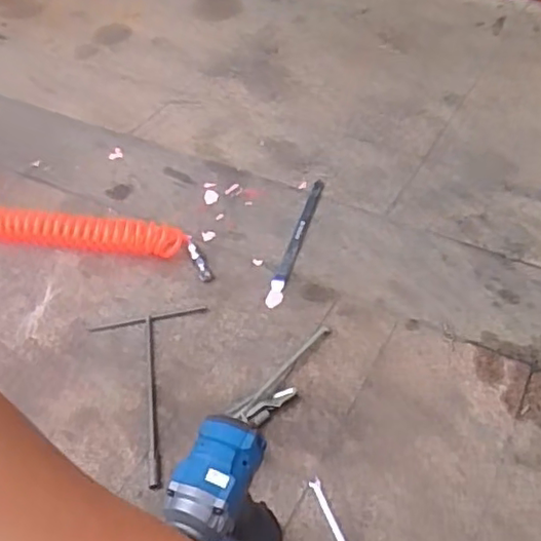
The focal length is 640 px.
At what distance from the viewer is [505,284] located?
1001 millimetres

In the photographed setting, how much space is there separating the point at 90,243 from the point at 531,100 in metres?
1.024

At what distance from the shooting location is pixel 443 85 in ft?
4.627

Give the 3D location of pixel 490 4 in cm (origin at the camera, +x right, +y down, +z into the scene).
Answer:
(59.9, -72.5, 169.1)

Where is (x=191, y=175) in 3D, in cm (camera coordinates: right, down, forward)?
(-14.8, -18.1, 120.4)

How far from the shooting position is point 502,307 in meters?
0.969

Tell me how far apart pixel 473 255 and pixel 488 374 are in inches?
9.31

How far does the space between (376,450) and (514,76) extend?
1.080 metres

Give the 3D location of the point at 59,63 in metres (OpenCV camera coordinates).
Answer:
(-0.486, -0.478, 1.473)

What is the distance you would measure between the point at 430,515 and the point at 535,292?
1.352 feet

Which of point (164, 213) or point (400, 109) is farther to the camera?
point (400, 109)

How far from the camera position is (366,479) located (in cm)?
78.8

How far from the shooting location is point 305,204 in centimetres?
114.8

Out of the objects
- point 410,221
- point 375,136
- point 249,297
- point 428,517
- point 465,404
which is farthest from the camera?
point 375,136

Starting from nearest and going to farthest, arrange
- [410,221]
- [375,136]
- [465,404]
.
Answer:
[465,404], [410,221], [375,136]

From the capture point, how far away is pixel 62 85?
1.409 meters

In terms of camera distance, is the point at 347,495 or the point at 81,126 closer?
the point at 347,495

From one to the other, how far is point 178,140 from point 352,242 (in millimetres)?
442

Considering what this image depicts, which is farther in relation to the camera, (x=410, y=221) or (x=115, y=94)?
(x=115, y=94)

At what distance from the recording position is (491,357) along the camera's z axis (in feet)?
2.966

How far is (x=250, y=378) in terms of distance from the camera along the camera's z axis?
0.898 metres

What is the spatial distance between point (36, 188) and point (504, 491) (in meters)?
0.926

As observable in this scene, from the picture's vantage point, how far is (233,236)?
1.087 metres
